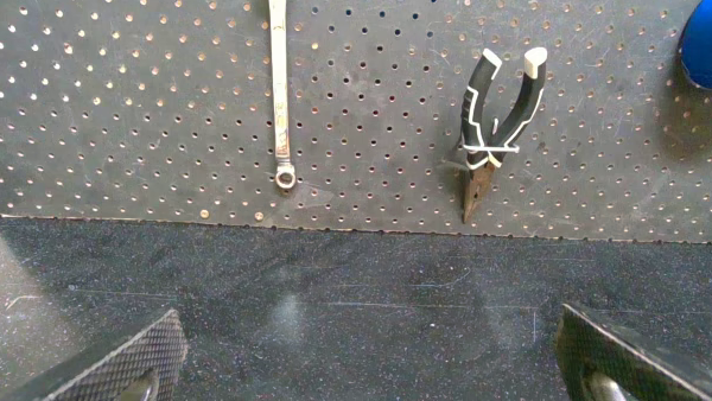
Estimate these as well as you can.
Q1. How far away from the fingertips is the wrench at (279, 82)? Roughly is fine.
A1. Roughly 26 centimeters

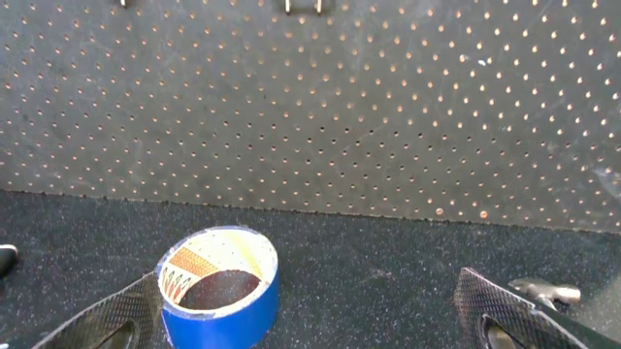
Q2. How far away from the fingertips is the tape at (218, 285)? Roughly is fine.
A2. Roughly 21 centimeters

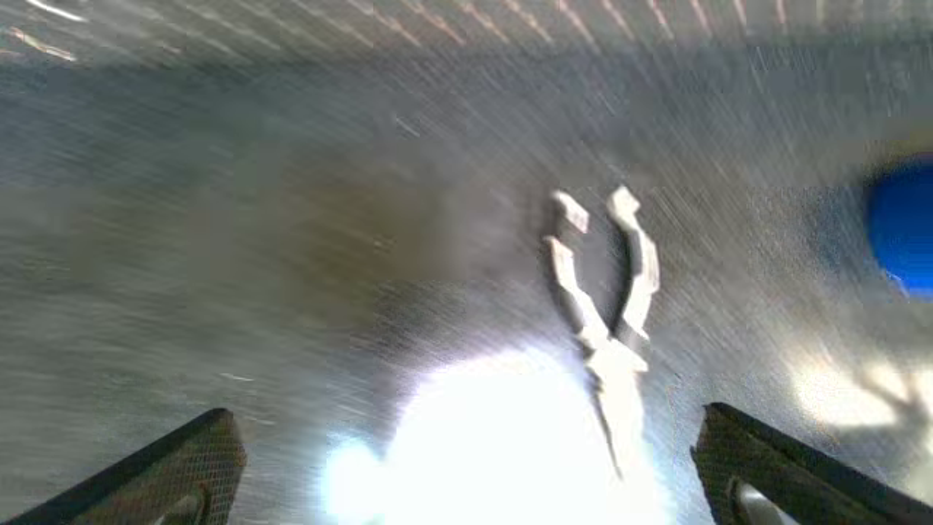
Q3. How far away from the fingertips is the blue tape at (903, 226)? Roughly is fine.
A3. Roughly 32 centimeters

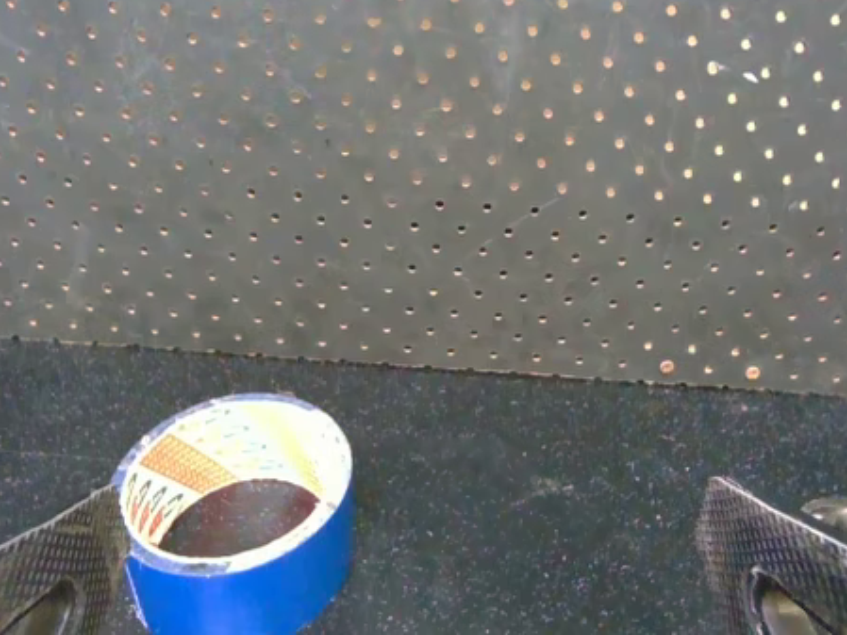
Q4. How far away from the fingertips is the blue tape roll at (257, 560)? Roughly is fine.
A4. Roughly 13 centimeters

